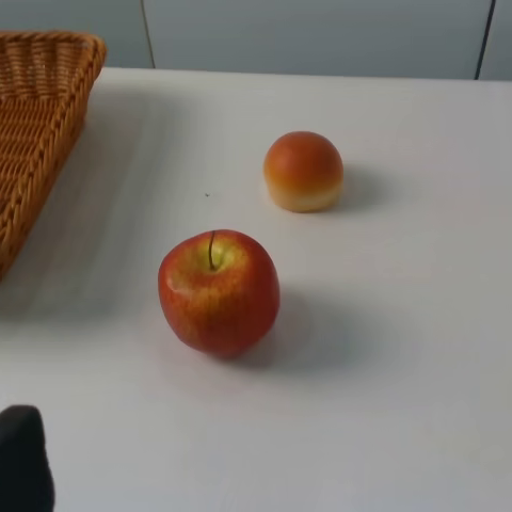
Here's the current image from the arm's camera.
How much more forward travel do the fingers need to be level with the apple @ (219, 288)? 25.6 centimeters
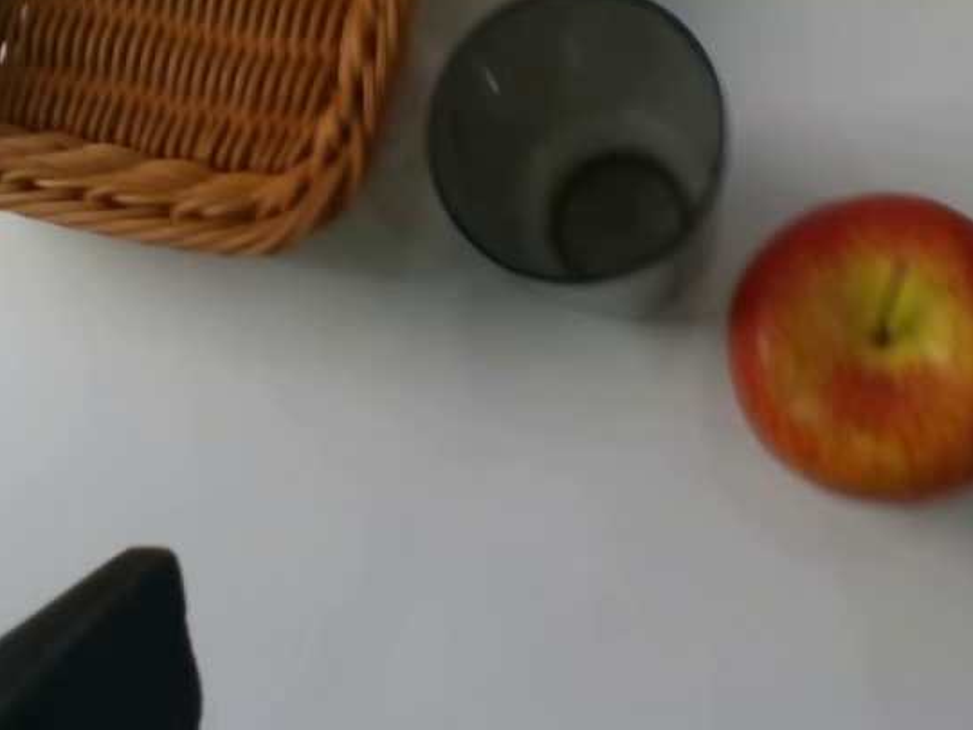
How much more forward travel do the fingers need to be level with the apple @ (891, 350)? 13.9 centimeters
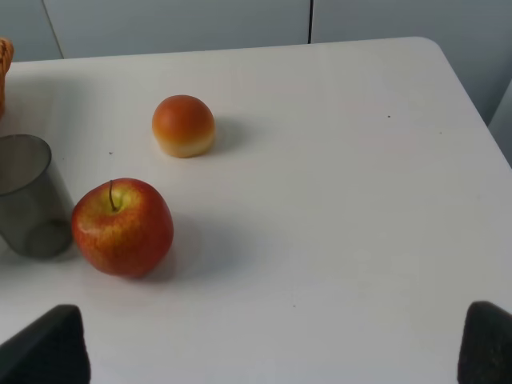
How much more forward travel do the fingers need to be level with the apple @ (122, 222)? 24.2 centimeters
